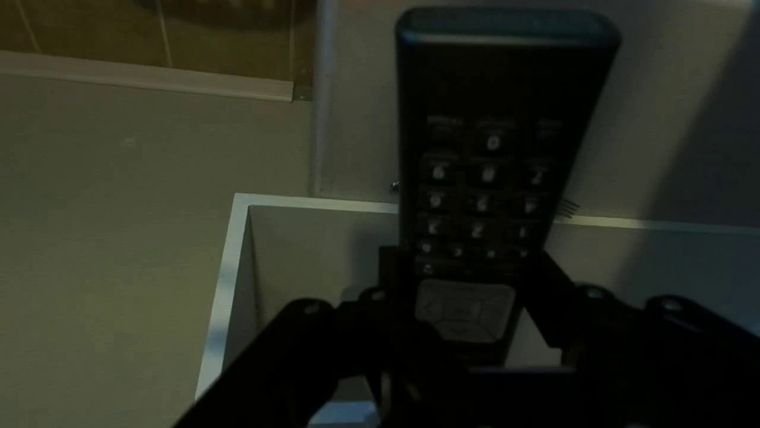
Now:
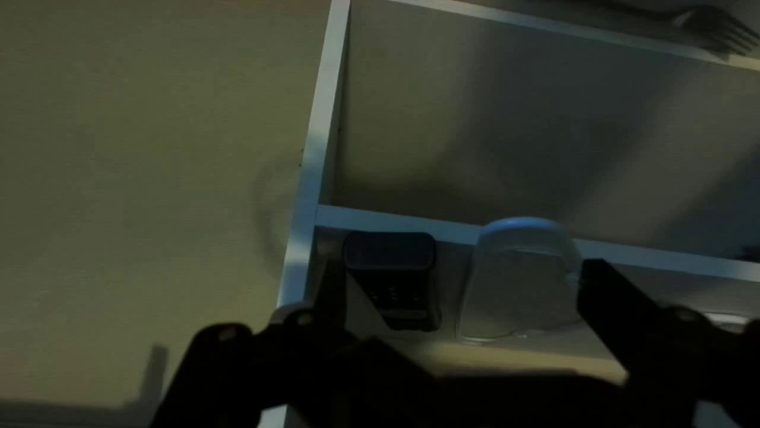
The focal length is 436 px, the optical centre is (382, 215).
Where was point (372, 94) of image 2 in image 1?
[282, 276]
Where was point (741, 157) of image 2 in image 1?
[610, 288]
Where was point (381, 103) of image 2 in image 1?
[292, 282]
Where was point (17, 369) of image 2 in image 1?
out of view
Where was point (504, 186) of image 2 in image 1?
hidden
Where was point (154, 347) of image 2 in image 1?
out of view
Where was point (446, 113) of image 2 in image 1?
[352, 284]
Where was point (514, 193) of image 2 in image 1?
hidden
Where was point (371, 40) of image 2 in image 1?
[272, 235]
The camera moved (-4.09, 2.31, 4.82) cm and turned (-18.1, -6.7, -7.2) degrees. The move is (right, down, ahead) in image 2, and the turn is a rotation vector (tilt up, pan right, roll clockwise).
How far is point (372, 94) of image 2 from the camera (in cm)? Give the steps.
In image 1: (282, 276)
Lens distortion: small
Corrected for the turn = (282, 276) rotated by (18.1, 6.7, 7.2) degrees = (336, 128)
Disparity in x = 336 − 372 = -36 px
Pixels from centre = 336 − 382 = -46 px
Depth = (focal length × move right − pixels from centre × move ahead) / disparity = (436 × (-4.09) − (-46) × 4.82) / (-36) = (-1783.24 − (-221.72)) / (-36) = -1561.52 / (-36) = 43.4 cm
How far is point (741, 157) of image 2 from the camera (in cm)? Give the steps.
In image 1: (610, 288)
Lens distortion: small
Corrected for the turn = (610, 288) rotated by (18.1, 6.7, 7.2) degrees = (673, 183)
Disparity in x = 673 − 741 = -68 px
Pixels from centre = 673 − 382 = 291 px
Depth = (focal length × move right − pixels from centre × move ahead) / disparity = (436 × (-4.09) − 291 × 4.82) / (-68) = (-1783.24 − 1402.62) / (-68) = -3185.86 / (-68) = 46.9 cm
